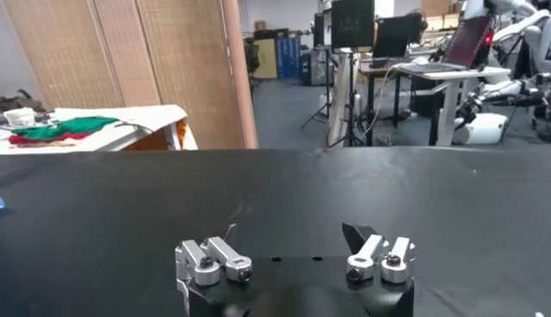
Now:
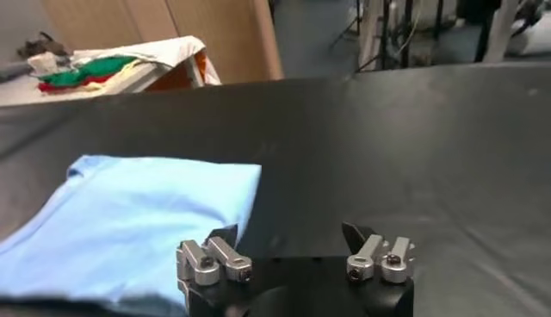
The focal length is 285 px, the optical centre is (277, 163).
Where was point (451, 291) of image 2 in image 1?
out of view
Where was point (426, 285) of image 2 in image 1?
out of view
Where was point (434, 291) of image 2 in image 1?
out of view
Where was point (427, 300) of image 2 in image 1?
out of view
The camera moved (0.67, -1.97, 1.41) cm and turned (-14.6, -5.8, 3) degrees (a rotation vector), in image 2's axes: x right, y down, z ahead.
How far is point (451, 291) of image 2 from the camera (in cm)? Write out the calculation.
Same point in image 1: out of view, so can't triangulate
Estimated depth ≈ 23.1 cm
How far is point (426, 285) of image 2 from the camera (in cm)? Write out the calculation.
Same point in image 1: out of view, so can't triangulate
Estimated depth ≈ 23.7 cm
